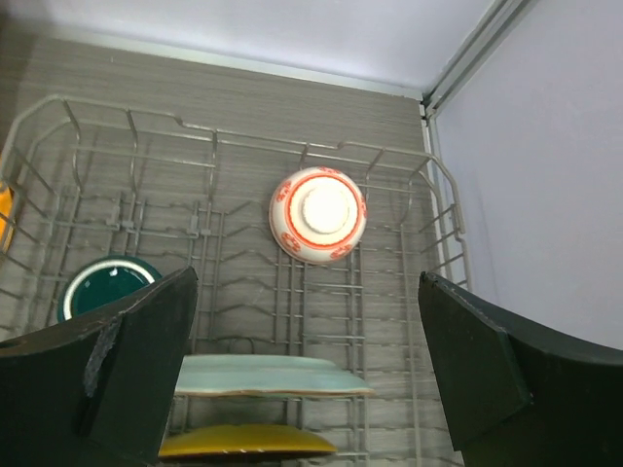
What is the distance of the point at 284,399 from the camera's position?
0.394 metres

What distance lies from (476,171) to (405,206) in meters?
0.111

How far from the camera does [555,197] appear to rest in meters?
0.396

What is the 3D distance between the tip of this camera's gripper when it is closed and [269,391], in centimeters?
9.7

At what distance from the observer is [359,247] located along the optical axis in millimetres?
473

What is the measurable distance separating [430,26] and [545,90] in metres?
0.184

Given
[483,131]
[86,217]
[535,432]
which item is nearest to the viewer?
[535,432]

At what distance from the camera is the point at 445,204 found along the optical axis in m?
0.531

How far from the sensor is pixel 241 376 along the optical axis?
0.218 m

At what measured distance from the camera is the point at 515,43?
0.464 metres

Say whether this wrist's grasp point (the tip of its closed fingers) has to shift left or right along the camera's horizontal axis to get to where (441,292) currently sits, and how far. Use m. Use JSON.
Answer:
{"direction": "right", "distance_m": 0.044}

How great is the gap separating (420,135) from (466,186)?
0.103m

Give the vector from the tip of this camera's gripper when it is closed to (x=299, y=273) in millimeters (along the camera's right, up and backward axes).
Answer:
(-13, -29, -296)

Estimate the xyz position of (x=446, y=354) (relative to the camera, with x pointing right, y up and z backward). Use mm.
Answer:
(41, -38, -118)

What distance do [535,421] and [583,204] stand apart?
370mm

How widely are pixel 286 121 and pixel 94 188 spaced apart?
0.251m

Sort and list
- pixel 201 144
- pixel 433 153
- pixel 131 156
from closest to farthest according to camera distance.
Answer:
pixel 131 156 → pixel 201 144 → pixel 433 153

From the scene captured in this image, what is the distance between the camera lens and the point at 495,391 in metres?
0.086

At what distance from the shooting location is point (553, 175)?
1.308ft

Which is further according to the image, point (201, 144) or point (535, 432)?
point (201, 144)

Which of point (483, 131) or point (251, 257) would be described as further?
point (483, 131)

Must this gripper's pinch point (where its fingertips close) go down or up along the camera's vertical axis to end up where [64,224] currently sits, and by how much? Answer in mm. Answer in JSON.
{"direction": "up", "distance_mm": 27}

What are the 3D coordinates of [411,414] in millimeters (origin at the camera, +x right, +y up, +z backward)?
(109, -202, -420)

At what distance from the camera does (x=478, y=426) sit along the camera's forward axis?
0.310ft

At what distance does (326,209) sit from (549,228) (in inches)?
9.33

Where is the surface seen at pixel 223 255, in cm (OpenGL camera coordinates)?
(-10.2, -2.5, -43.2)

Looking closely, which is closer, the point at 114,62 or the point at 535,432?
the point at 535,432
